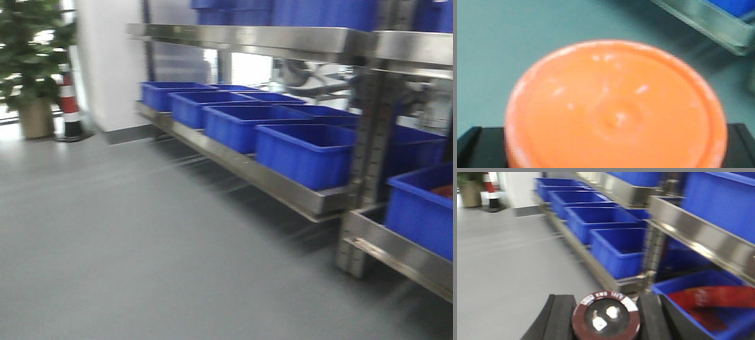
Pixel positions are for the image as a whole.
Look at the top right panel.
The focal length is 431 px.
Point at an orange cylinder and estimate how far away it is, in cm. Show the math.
Position in the image: (615, 119)
Endpoints: (505, 149), (726, 149)
Apparent size = 726 − 505 = 221 px
Real size ≈ 4.9 cm
Depth = focal length × real size / apparent size = 431 × 4.9 / 221 = 9.6 cm
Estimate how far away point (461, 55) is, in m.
1.648
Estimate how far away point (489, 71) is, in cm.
159.1
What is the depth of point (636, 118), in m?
0.103
